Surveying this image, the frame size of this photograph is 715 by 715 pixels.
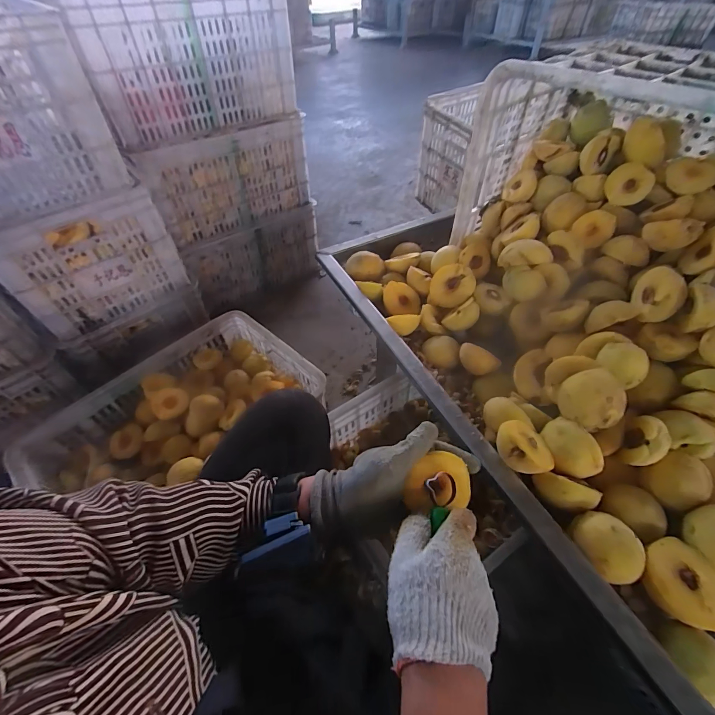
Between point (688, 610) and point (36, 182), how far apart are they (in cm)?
111.4

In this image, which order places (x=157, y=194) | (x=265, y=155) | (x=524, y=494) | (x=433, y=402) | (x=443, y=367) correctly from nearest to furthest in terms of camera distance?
(x=524, y=494) < (x=433, y=402) < (x=443, y=367) < (x=157, y=194) < (x=265, y=155)

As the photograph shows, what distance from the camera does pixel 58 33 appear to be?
56.6 centimetres

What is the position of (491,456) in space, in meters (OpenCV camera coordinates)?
(0.167, 0.123, 0.437)

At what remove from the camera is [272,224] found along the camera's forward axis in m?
1.19

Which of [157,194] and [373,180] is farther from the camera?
[373,180]

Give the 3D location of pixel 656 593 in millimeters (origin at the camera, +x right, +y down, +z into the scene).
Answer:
(301, 239, 353)

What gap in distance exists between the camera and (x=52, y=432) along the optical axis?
70.6cm

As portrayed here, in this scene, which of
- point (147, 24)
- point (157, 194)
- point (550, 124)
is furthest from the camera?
point (157, 194)

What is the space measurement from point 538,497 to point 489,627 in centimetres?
17.9

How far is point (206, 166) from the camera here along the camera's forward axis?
960 mm

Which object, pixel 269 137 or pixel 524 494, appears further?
pixel 269 137

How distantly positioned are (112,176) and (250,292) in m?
0.62

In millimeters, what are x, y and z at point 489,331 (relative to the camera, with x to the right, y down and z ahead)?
(232, -46, 615)

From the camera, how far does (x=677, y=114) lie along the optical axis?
1.853 feet

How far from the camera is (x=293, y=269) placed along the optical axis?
133.2 centimetres

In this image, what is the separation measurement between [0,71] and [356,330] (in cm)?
93.8

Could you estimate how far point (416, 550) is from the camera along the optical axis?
287 mm

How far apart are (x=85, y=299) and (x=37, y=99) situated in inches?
14.76

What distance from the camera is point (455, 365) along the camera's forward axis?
0.57 meters

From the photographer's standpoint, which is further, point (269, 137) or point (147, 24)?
point (269, 137)

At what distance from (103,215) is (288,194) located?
0.58 metres

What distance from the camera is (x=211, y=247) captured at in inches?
44.02
